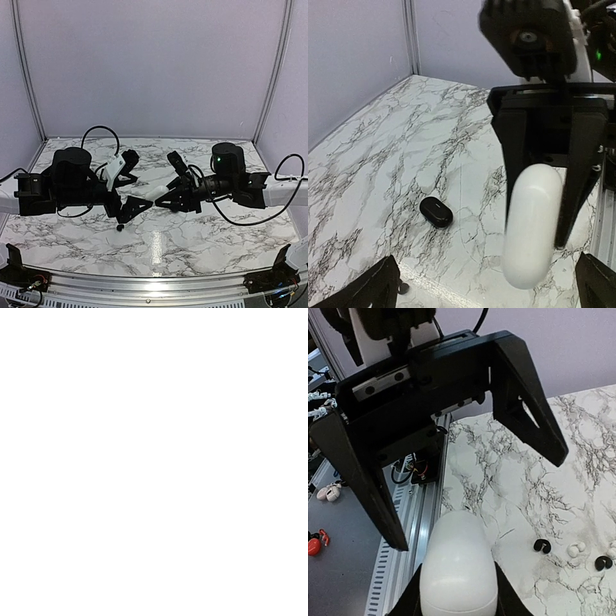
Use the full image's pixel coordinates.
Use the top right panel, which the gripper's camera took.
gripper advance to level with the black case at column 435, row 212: 21.6 cm
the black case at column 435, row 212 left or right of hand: left
